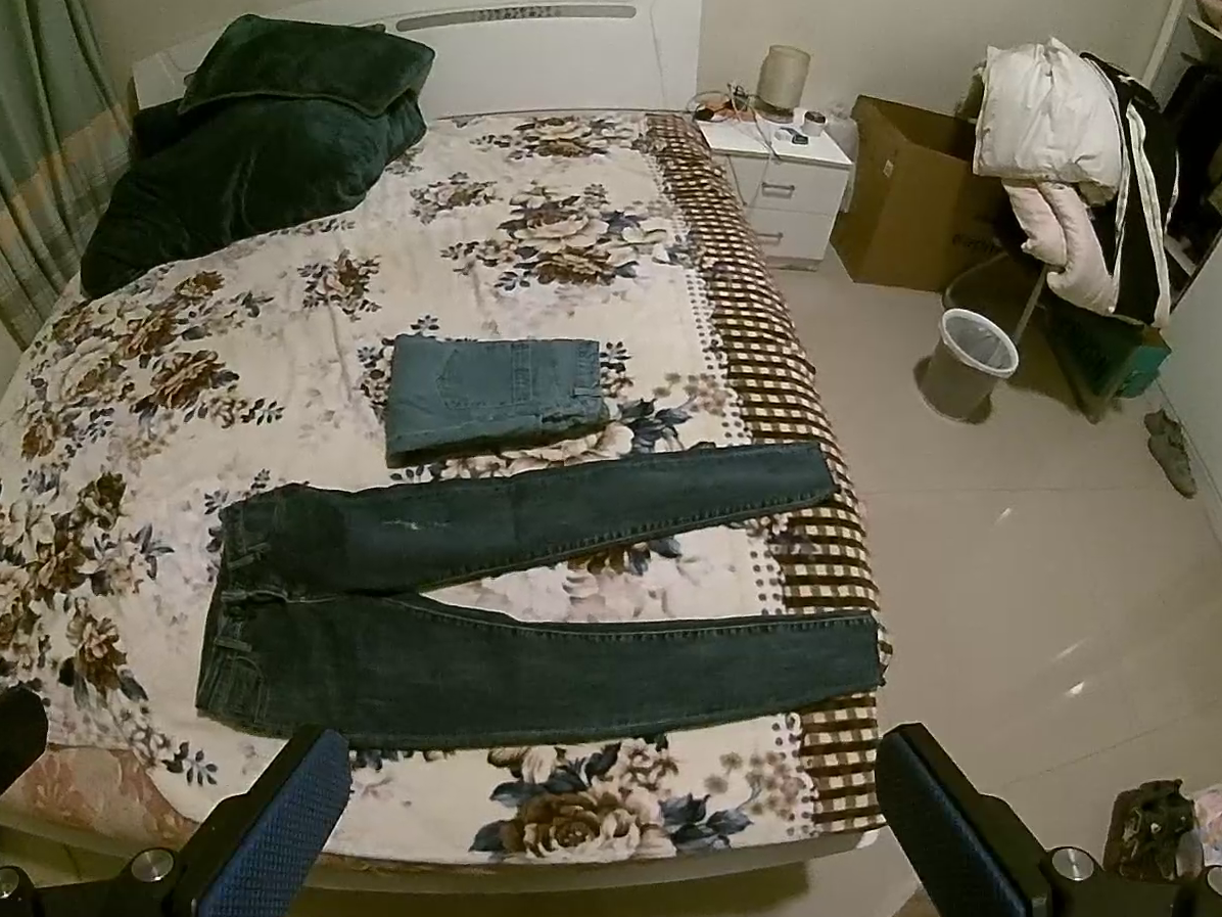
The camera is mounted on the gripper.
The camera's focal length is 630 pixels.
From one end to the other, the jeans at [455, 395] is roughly 30.9 cm.
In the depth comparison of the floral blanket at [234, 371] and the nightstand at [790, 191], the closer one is the floral blanket.
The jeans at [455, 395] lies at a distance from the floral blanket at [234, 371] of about 45.4 cm.
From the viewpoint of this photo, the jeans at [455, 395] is 84.1 cm away.
